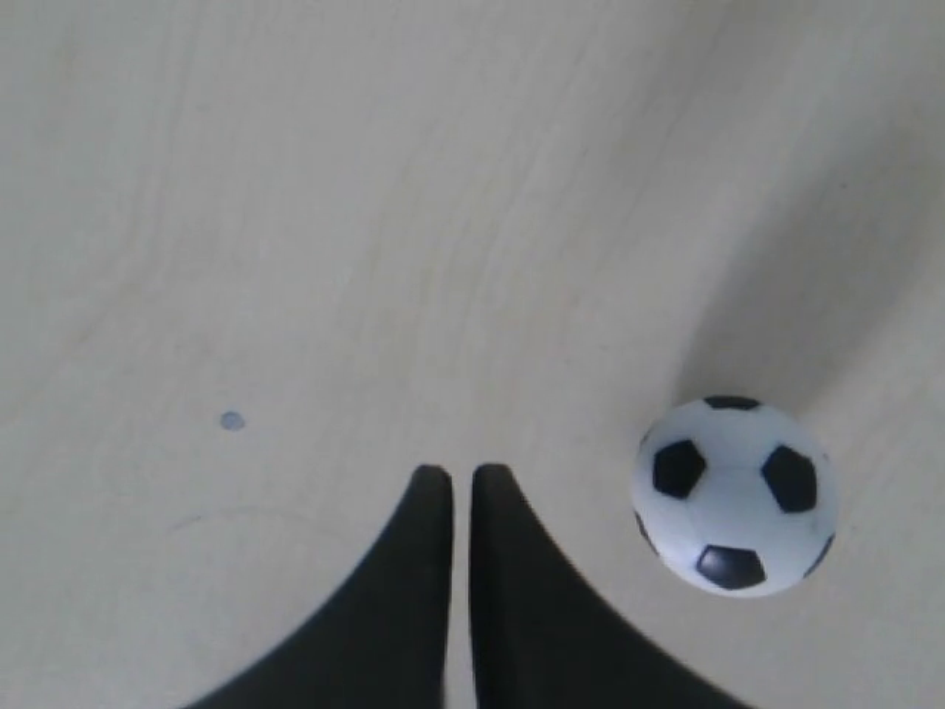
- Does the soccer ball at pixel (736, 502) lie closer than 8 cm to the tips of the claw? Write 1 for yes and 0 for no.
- 1
